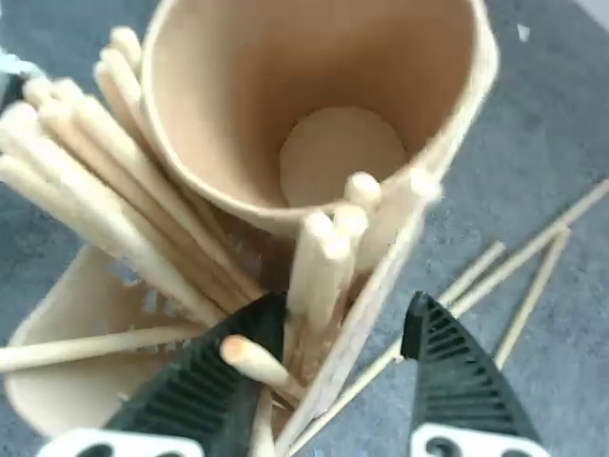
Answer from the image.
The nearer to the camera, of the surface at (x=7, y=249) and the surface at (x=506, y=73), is the surface at (x=7, y=249).
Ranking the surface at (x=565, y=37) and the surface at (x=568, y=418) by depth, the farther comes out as the surface at (x=565, y=37).
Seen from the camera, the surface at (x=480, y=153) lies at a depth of 30.6 centimetres.
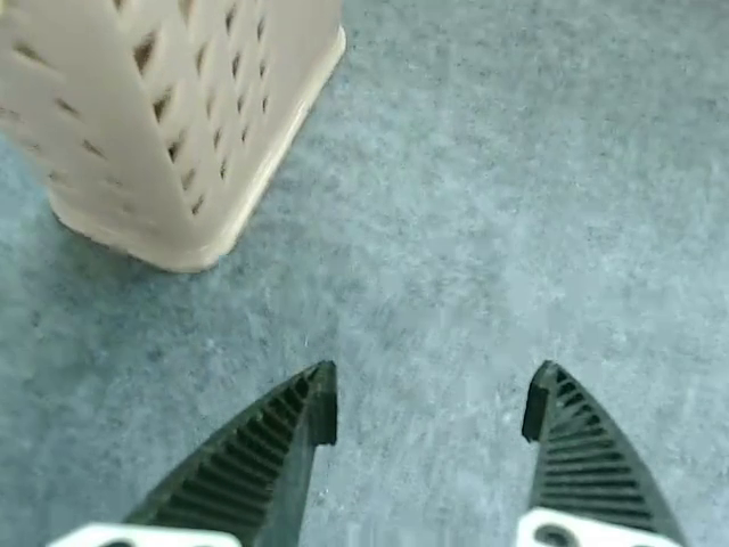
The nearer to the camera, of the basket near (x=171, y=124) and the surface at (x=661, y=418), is the basket near (x=171, y=124).
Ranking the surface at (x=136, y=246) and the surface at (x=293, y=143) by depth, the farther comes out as the surface at (x=293, y=143).
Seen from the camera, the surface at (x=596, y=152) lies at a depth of 24.3 centimetres.
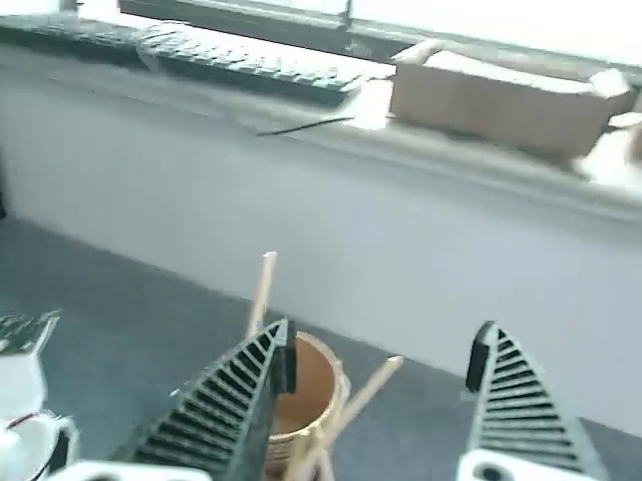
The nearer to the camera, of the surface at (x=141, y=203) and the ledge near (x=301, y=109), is the ledge near (x=301, y=109).
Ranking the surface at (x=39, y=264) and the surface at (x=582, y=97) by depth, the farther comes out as the surface at (x=39, y=264).
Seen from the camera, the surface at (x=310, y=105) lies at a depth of 44.3 centimetres.
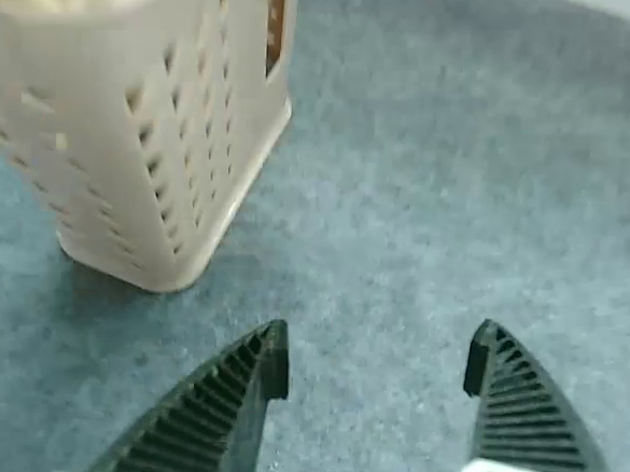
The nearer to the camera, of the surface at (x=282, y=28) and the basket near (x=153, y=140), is the basket near (x=153, y=140).
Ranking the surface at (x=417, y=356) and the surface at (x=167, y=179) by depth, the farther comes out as the surface at (x=417, y=356).
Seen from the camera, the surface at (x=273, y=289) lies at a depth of 24.0 centimetres.
